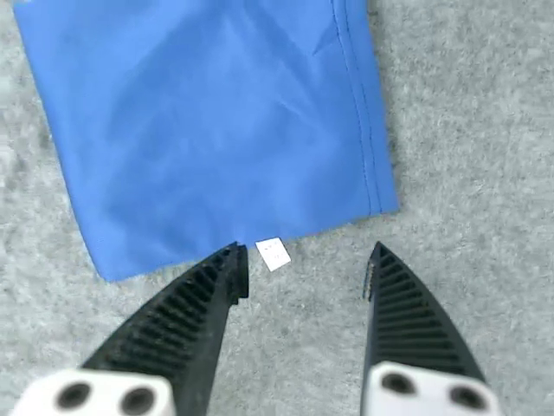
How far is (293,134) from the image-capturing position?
216 millimetres

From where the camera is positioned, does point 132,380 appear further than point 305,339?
No

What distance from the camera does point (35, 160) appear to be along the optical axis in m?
0.230

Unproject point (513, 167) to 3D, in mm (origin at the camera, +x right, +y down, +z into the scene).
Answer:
(157, -23, 257)

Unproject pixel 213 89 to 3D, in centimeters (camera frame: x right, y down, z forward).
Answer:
(-3.2, -6.1, 21.0)

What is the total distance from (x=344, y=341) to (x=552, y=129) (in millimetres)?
195

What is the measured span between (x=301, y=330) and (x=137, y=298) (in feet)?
0.366

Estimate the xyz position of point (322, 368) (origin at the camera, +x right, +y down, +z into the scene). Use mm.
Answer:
(35, 117, 278)

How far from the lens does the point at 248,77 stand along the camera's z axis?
20.9 centimetres

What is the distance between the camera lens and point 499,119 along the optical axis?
248mm

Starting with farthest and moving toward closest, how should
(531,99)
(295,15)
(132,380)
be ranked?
(531,99)
(295,15)
(132,380)

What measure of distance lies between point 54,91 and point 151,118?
0.173ft

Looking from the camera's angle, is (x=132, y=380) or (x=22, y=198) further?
(x=22, y=198)

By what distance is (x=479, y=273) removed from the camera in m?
0.272

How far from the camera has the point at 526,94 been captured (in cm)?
24.6

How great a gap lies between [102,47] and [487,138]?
0.764 feet

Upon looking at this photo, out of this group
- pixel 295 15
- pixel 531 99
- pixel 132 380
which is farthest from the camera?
pixel 531 99

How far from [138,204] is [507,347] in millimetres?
276

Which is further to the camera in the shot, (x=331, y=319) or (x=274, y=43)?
(x=331, y=319)

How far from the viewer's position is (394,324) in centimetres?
9.8

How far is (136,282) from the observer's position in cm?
25.1

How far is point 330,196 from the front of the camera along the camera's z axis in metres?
0.225

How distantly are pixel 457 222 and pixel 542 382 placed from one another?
15.2 centimetres
